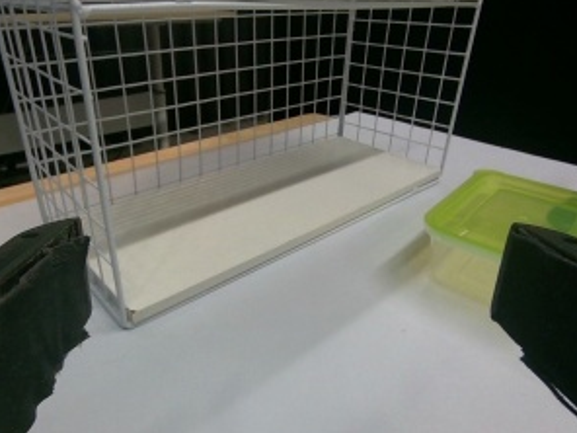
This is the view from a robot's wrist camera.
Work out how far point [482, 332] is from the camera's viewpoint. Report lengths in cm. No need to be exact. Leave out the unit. 29
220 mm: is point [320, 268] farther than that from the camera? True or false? True.
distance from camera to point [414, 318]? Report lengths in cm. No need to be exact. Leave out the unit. 30
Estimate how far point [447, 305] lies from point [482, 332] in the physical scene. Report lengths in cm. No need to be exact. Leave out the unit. 3
